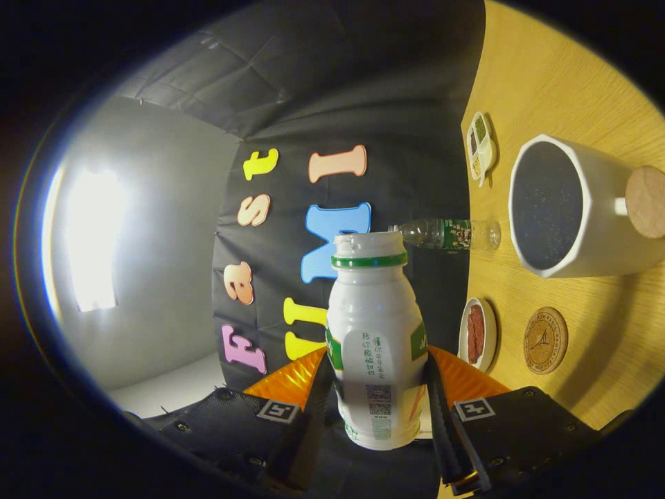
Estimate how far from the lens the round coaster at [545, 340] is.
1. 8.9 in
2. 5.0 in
2.

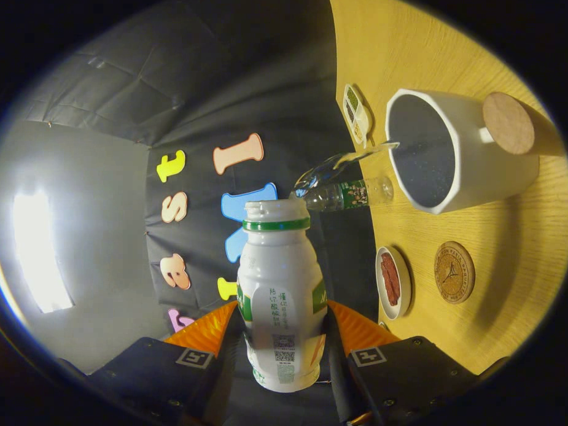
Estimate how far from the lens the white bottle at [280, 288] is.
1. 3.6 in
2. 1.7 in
1.

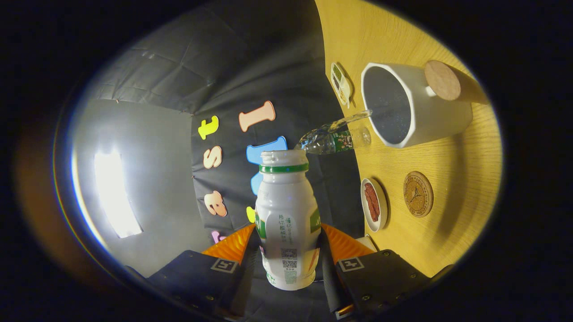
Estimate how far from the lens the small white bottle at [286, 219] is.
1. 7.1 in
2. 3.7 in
2.

